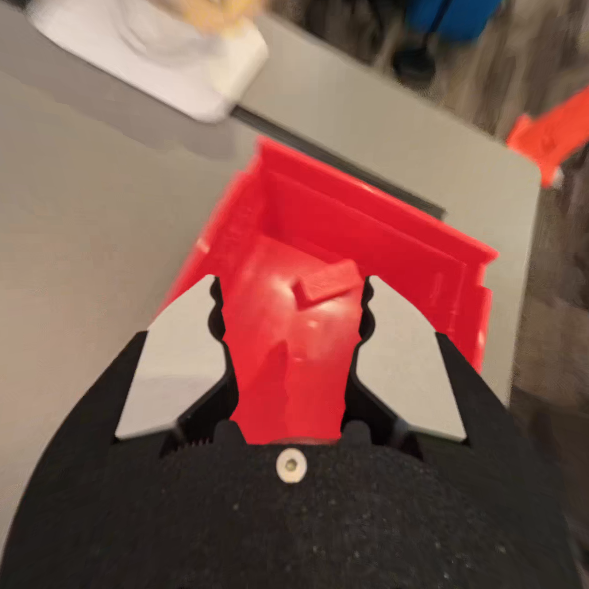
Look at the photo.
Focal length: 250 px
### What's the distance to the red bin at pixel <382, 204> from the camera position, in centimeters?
About 20.4 centimeters.

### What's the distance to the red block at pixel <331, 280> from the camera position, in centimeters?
About 25.3 centimeters.

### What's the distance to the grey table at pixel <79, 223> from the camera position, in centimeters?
About 25.4 centimeters.

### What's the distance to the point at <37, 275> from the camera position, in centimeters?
About 23.8 centimeters.

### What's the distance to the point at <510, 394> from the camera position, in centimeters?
About 104.4 centimeters.

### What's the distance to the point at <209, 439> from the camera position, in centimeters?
About 7.0 centimeters.

